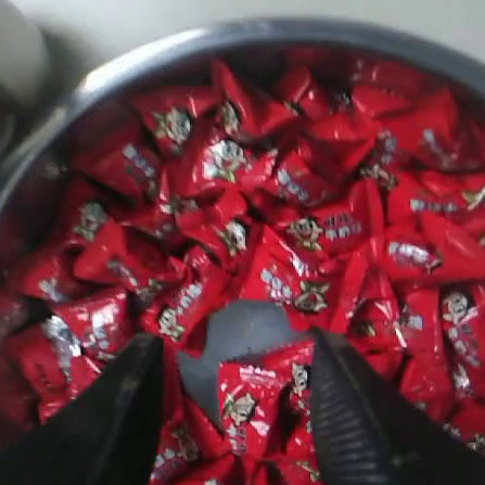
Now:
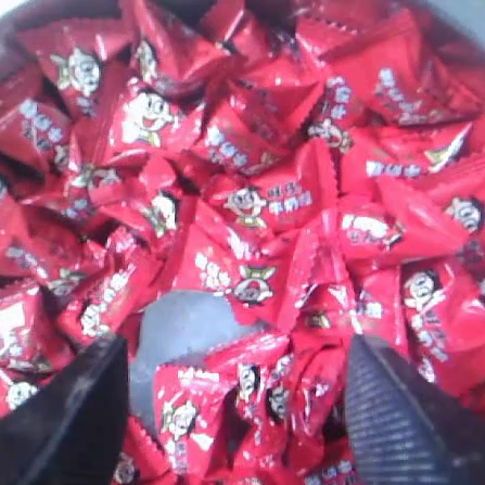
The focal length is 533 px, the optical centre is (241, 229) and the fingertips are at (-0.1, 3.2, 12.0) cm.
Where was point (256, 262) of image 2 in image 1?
[314, 278]
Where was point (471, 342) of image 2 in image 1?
out of view
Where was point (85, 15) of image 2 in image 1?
[182, 83]
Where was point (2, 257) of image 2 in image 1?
[103, 268]
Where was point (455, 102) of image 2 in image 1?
out of view
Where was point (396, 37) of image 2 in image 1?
[437, 106]
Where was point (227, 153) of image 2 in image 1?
[292, 190]
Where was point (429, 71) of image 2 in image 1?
[464, 131]
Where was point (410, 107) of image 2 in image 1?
[449, 158]
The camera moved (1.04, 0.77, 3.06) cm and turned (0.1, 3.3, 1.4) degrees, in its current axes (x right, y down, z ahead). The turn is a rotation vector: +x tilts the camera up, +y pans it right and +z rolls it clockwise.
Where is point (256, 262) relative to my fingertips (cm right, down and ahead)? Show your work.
Same point in image 1: (314, 278)
Lens distortion: small
Without the rotation = (314, 278) rotated by (-0.1, -3.3, -1.4) degrees = (284, 277)
Disparity in x = 284 − 256 = 28 px
Pixels from centre = 284 − 241 = 43 px
Depth = (focal length × move right − pixels from centre × move ahead) / disparity = (533 × 1.04 − 43 × 3.06) / 28 = (554.32 − 131.58) / 28 = 422.74 / 28 = 15.1 cm
Right of the camera = (x − centre x) × depth / focal length = (256 − 241) × 15.1 / 533 = 0.4 cm
Down from the camera = (y − centre y) × depth / focal length = (262 − 229) × 15.1 / 533 = 0.9 cm
From the fingertips = (right, down, depth) − fingertips = (0.4, 0.9, 15.1) − (-0.1, 3.2, 12.0) = (0.5, -2.3, 3.1) cm
If I closed now, would that point be between the fingertips? no
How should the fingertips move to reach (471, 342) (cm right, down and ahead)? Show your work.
Same point in image 1: out of view, so can't triangulate
Depth ≈ 13.8 cm
Right of the camera = (x − centre x) × depth / focal length = (471 − 241) × 13.8 / 533 = 6.0 cm
Down from the camera = (y − centre y) × depth / focal length = (342 − 229) × 13.8 / 533 = 2.9 cm
From the fingertips = (right, down, depth) − fingertips = (6.0, 2.9, 13.8) − (-0.1, 3.2, 12.0) = (6.1, -0.3, 1.8) cm
If I closed now, would that point be between the fingertips? no
